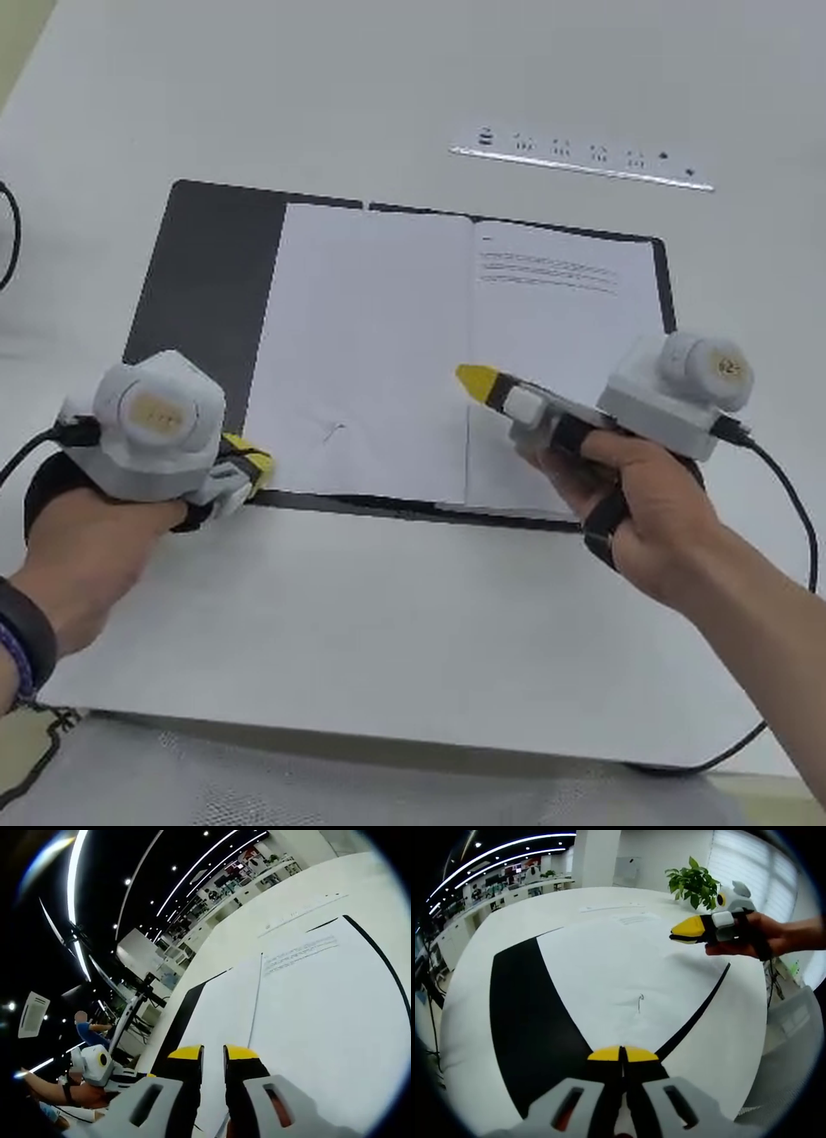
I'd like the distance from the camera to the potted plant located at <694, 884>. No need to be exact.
554 mm.
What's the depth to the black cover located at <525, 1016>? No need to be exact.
128 mm.
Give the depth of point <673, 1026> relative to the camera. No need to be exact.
142 mm.
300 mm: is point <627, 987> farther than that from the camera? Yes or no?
No.
